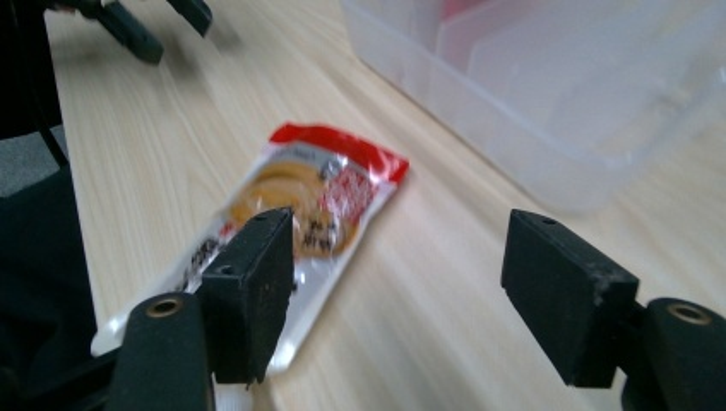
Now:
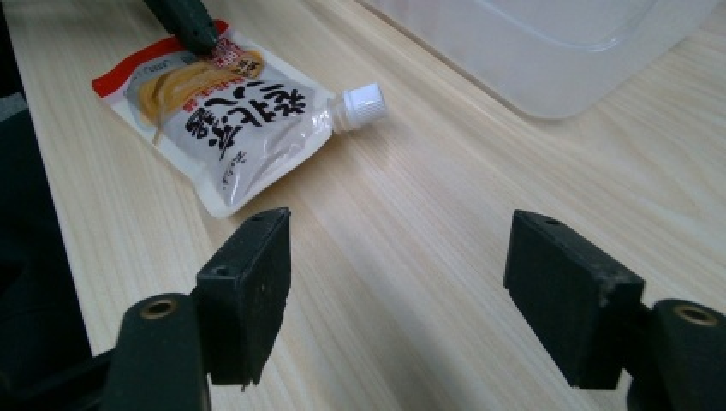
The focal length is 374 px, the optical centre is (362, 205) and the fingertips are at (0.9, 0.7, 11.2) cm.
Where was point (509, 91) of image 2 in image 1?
[527, 180]
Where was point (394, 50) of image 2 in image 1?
[414, 128]
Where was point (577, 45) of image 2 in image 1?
[594, 157]
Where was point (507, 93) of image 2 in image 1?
[526, 181]
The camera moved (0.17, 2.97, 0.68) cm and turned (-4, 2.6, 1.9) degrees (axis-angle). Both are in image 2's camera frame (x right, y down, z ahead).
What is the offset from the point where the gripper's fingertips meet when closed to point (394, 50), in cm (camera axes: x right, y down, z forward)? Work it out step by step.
Same point in image 1: (414, 128)
Lens distortion: small
Without the rotation = (414, 128) rotated by (4, -2.6, -1.9) degrees = (394, 99)
Shift in y = 99 − 50 = 49 px
Pixels from centre = 99 − 205 = -106 px
Depth = (focal length × move down − pixels from centre × move ahead) ÷ shift = (374 × 2.97 − (-106) × 0.68) ÷ 49 = (1110.78 − (-72.08)) ÷ 49 = 1182.86 ÷ 49 = 24.1 cm
Right of the camera = (x − centre x) × depth ÷ focal length = (394 − 362) × 24.1 ÷ 374 = 2.1 cm
Down from the camera = (y − centre y) × depth ÷ focal length = (50 − 205) × 24.1 ÷ 374 = -10.0 cm
Offset = (right, down, depth) − fingertips = (2.1, -10.0, 24.1) − (0.9, 0.7, 11.2) = (1.2, -10.7, 12.9) cm
Would closing now pinch that exact spot? no
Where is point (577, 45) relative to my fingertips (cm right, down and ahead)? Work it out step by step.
Same point in image 1: (594, 157)
Lens distortion: small
Without the rotation = (594, 157) rotated by (4, -2.6, -1.9) degrees = (572, 124)
Shift in y = 124 − 45 = 79 px
Pixels from centre = 124 − 205 = -81 px
Depth = (focal length × move down − pixels from centre × move ahead) ÷ shift = (374 × 2.97 − (-81) × 0.68) ÷ 79 = (1110.78 − (-55.08)) ÷ 79 = 1165.86 ÷ 79 = 14.8 cm
Right of the camera = (x − centre x) × depth ÷ focal length = (577 − 362) × 14.8 ÷ 374 = 8.5 cm
Down from the camera = (y − centre y) × depth ÷ focal length = (45 − 205) × 14.8 ÷ 374 = -6.3 cm
Offset = (right, down, depth) − fingertips = (8.5, -6.3, 14.8) − (0.9, 0.7, 11.2) = (7.6, -7.0, 3.6) cm
Would closing now pinch that exact spot? no
